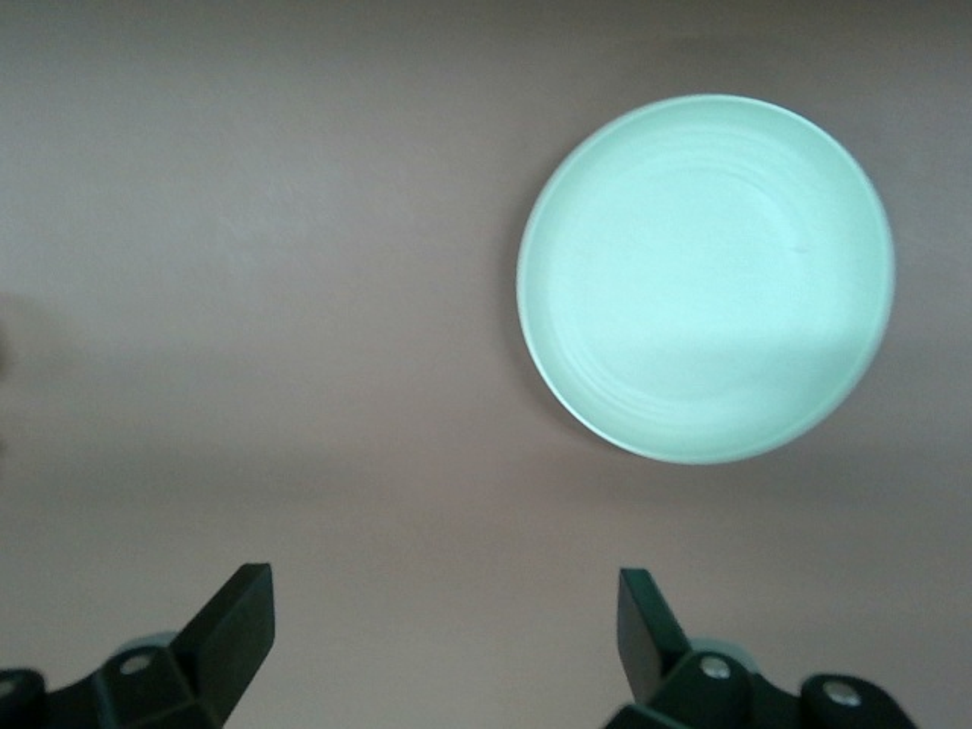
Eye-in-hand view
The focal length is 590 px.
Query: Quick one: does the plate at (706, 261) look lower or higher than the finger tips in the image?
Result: Higher
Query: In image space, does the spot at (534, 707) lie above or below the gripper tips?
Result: Below
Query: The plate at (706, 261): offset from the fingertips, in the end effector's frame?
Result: Right: 15.4 centimeters / up: 10.2 centimeters / forward: 22.9 centimeters
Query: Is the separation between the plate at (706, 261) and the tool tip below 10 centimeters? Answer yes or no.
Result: No
